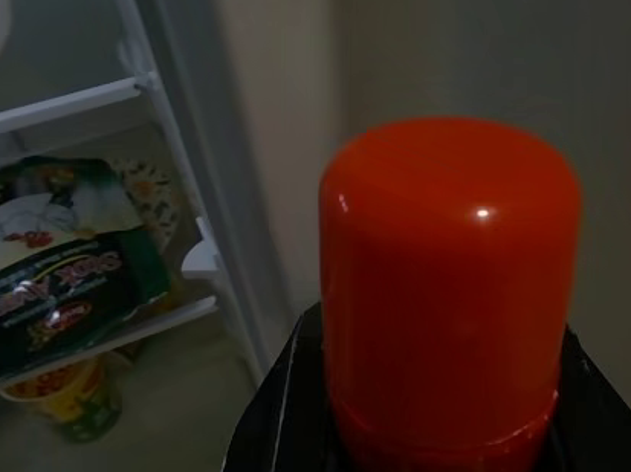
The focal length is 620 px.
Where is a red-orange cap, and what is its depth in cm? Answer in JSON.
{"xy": [449, 214], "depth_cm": 5.6}
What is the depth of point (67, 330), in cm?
46.9
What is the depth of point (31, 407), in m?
0.600
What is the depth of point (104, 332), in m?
0.478
